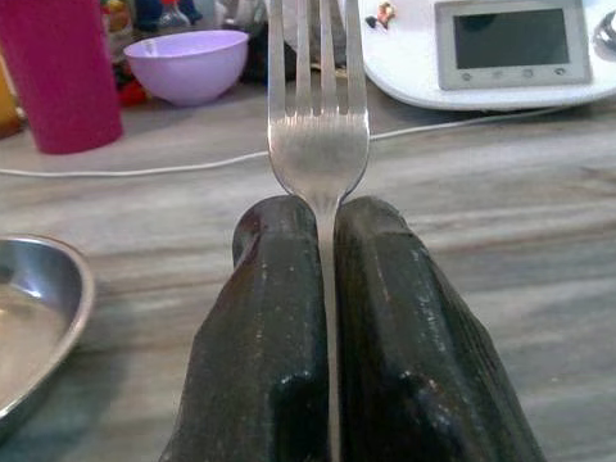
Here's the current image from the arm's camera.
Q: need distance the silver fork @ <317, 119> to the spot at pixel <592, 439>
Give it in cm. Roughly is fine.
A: About 15 cm
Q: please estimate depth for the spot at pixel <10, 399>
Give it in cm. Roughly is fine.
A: About 18 cm
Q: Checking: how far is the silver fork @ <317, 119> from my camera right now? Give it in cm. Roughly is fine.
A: About 12 cm
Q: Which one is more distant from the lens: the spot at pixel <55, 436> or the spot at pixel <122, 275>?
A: The spot at pixel <122, 275>
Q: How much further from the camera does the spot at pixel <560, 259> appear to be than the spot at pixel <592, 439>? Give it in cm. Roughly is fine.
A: About 9 cm
